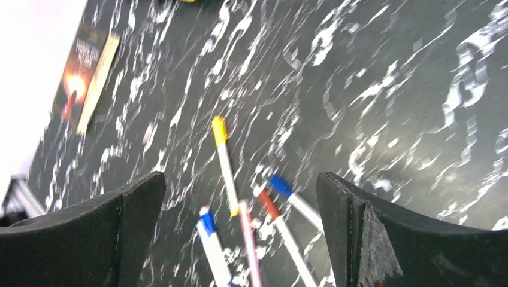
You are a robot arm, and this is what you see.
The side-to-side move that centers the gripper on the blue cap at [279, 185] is 4 centimeters to the right.
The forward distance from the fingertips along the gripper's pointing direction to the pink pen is 8 centimeters.
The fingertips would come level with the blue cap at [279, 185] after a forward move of 9 centimeters.
